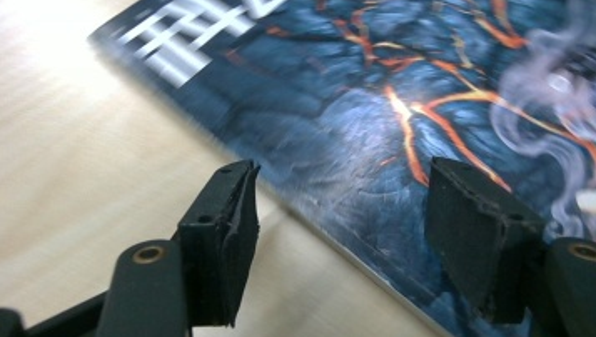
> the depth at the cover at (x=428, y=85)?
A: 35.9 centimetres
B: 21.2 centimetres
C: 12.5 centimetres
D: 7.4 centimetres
C: 12.5 centimetres
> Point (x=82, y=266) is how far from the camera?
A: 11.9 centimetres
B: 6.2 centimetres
A: 11.9 centimetres
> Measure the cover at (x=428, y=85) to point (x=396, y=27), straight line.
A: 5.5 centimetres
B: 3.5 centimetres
B: 3.5 centimetres
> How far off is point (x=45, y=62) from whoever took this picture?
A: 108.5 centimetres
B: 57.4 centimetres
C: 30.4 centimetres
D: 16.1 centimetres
D: 16.1 centimetres
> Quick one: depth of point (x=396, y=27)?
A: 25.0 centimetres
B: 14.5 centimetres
B: 14.5 centimetres
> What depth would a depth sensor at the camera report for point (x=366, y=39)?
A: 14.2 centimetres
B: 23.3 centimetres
A: 14.2 centimetres
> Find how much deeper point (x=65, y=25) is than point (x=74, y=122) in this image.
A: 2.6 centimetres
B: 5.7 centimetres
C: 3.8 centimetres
A: 2.6 centimetres
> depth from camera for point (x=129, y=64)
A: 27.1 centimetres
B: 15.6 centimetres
B: 15.6 centimetres
